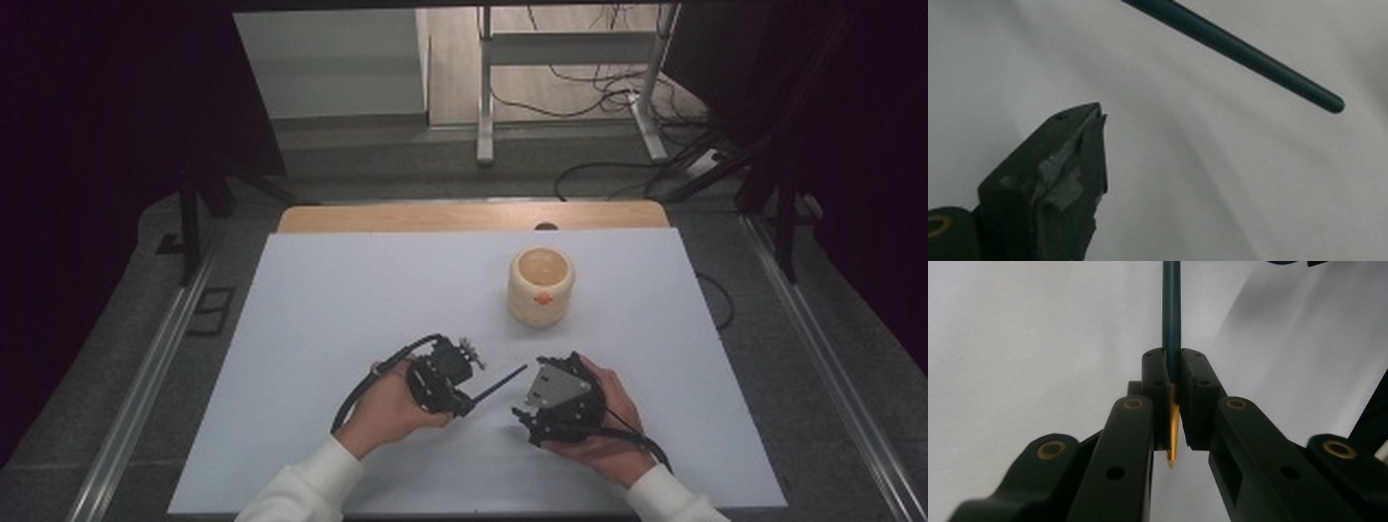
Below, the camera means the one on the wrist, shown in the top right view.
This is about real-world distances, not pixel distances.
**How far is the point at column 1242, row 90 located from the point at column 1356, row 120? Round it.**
Somewhere around 2 in.

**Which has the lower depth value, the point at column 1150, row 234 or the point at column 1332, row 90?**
That's the point at column 1150, row 234.

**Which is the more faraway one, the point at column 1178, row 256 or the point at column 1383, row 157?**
It's the point at column 1383, row 157.

